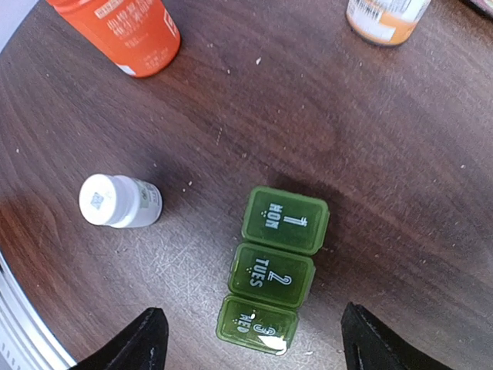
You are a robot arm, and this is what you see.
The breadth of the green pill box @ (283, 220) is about 0.03 meters.
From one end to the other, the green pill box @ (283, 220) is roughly 0.04 meters.
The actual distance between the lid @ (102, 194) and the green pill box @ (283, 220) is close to 0.09 meters.
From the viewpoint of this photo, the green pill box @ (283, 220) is 0.13 meters away.
